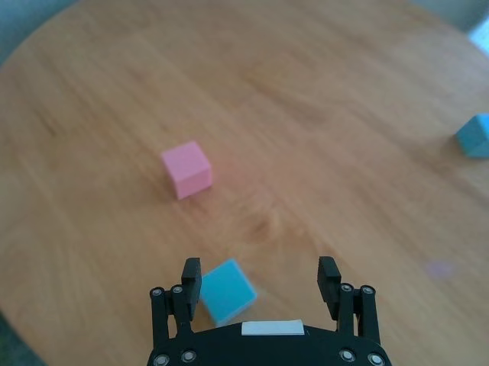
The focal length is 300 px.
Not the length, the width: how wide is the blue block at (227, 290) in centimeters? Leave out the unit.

3

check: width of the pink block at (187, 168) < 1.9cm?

no

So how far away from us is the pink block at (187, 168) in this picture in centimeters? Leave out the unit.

23

